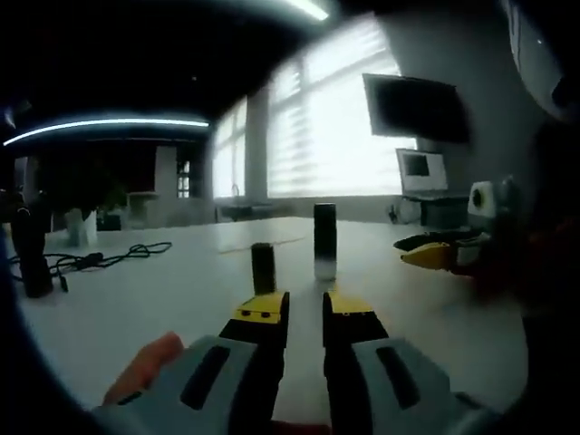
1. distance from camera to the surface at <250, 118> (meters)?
Approximately 2.704 m
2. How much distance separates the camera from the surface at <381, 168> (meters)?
Approximately 1.278 m
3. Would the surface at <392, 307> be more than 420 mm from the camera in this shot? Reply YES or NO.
NO
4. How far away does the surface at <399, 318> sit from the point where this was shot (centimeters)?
Approximately 18.2 cm
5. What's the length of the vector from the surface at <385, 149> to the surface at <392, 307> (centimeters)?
Approximately 128.7 cm
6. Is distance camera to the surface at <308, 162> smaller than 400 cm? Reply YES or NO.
YES
